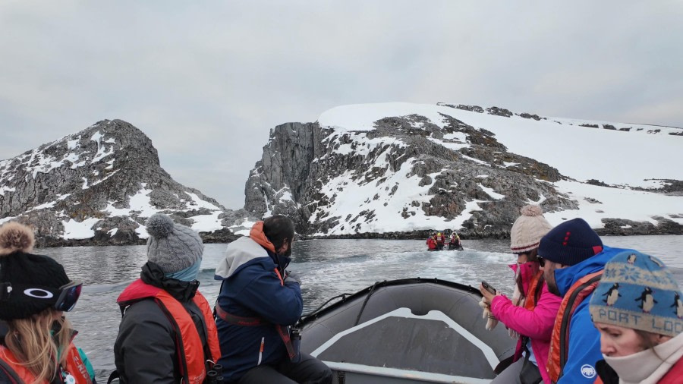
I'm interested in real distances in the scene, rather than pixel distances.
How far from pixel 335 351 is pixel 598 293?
4192 millimetres

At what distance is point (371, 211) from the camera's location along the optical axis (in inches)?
2815

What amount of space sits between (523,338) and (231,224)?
79209 millimetres

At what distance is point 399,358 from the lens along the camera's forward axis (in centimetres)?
488

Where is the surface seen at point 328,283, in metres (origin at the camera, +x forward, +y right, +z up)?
(16.33, -0.59, -4.09)

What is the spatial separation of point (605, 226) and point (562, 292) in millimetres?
65524

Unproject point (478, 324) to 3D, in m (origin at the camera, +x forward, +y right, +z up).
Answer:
(4.91, 1.84, -1.78)

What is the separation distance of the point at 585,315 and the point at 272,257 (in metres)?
2.17

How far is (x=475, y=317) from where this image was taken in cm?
501

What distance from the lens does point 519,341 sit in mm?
3084

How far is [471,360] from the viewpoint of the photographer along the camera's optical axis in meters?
4.59

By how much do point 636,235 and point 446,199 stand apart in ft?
85.8

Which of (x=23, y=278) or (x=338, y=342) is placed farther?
(x=338, y=342)

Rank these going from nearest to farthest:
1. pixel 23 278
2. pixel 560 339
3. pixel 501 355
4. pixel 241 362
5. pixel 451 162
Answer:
pixel 23 278, pixel 560 339, pixel 241 362, pixel 501 355, pixel 451 162

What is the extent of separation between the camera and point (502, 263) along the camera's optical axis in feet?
69.5

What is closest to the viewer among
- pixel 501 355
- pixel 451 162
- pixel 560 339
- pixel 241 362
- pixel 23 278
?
pixel 23 278

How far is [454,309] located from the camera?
5.30m

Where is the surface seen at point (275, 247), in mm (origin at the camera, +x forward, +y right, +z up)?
(3066, -558, -468)

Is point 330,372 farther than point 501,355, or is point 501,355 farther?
point 501,355

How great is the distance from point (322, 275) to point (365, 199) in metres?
60.2

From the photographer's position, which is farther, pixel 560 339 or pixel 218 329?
pixel 218 329

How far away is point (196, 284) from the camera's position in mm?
2619

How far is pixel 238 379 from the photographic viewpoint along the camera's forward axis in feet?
9.89
